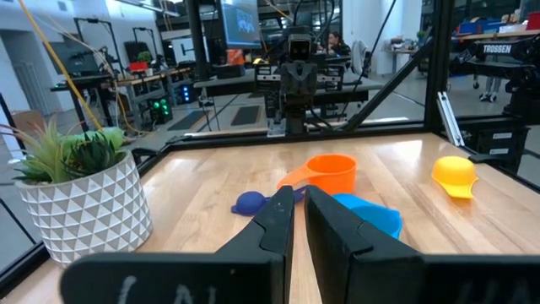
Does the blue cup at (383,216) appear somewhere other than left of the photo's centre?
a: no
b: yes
b
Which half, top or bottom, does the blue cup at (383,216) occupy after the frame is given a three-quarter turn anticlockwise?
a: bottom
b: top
a
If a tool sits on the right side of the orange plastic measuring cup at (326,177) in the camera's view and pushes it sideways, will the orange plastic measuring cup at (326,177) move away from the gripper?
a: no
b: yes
a
